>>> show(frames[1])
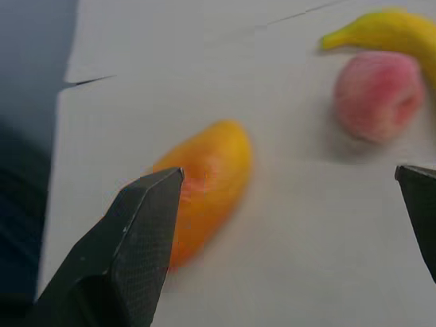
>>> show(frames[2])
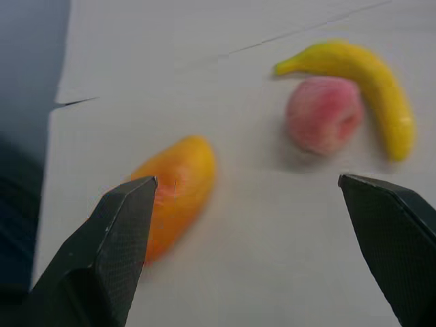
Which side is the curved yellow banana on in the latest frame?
right
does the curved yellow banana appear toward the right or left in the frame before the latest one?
right
